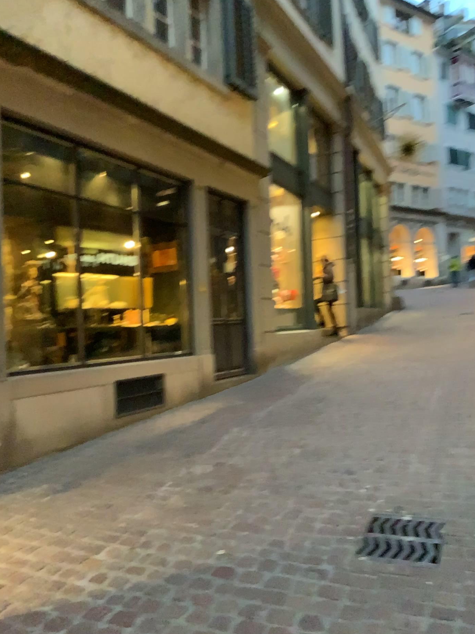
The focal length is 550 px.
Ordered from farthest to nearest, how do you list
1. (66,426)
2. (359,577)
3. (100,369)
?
(100,369) > (66,426) > (359,577)

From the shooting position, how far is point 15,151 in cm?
427

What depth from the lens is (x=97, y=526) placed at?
2.90 metres

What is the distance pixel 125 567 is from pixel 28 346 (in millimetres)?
2480

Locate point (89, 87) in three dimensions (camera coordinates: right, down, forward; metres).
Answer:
(-1.25, -1.94, 4.61)

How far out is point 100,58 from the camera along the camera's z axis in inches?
187

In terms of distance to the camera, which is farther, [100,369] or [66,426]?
[100,369]

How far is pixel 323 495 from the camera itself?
317 centimetres

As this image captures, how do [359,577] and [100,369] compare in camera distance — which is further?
[100,369]

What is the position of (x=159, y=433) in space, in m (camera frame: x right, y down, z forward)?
(-0.66, 0.98, 4.59)

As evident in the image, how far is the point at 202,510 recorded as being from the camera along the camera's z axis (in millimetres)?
3036

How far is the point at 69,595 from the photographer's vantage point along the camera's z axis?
2275 mm

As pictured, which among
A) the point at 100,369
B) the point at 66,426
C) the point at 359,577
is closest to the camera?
the point at 359,577

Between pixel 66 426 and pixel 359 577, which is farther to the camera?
pixel 66 426

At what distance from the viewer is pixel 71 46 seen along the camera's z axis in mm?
4561

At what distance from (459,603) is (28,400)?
10.7ft

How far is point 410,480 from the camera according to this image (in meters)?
3.31

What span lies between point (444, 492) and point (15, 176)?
12.1ft

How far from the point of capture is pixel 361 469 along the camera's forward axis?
11.6 ft

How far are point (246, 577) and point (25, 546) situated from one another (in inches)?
45.4

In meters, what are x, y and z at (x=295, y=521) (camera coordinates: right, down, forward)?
(0.30, 1.06, 2.86)

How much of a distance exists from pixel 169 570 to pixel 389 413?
2.86 meters

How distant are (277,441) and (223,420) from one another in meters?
0.79
